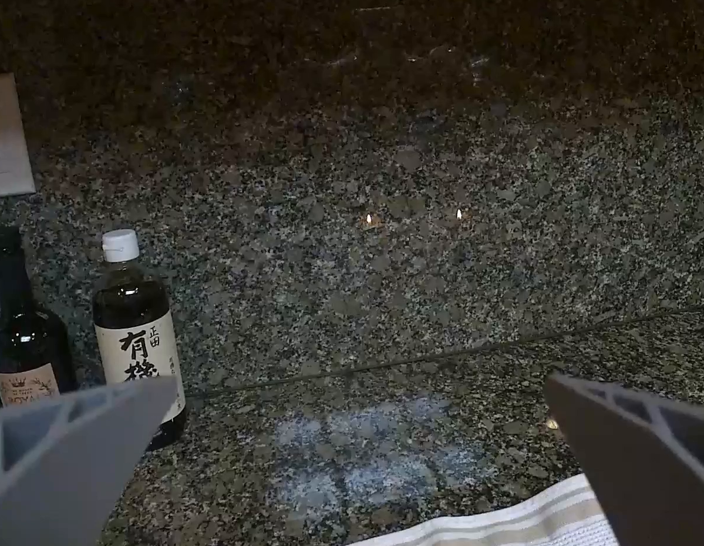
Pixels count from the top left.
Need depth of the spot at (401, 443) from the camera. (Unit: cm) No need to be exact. 53
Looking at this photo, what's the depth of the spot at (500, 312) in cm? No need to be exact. 67
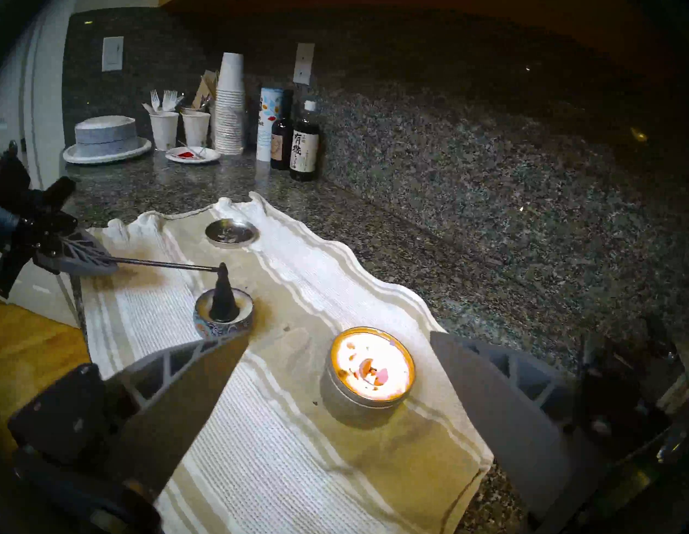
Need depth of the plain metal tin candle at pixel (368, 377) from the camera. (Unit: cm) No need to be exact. 23
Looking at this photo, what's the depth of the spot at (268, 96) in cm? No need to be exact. 71
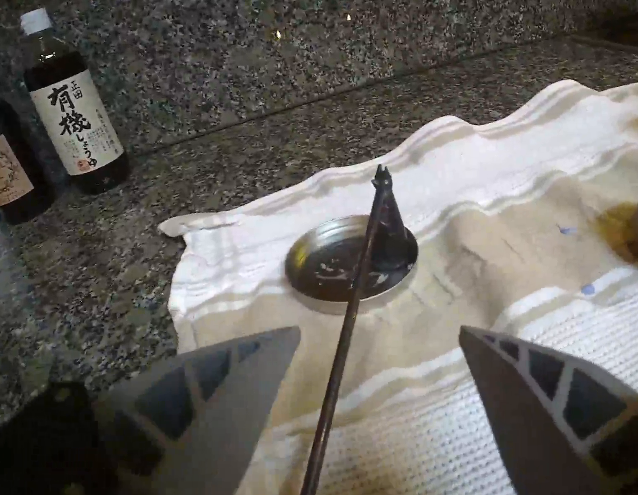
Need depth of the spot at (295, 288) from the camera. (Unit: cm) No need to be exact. 25
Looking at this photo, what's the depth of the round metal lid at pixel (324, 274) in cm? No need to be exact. 25
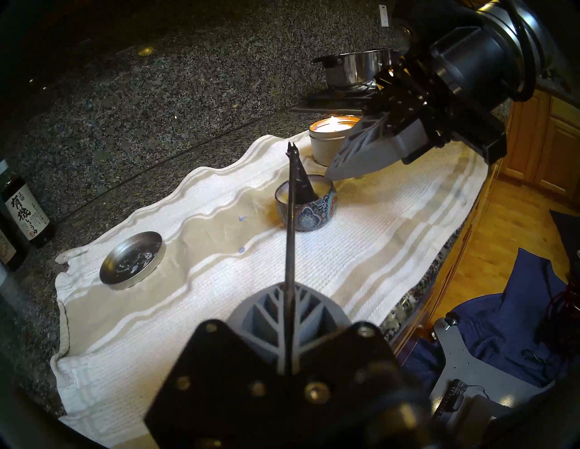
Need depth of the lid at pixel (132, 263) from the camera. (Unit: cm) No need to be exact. 23
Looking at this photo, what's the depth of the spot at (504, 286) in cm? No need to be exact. 93
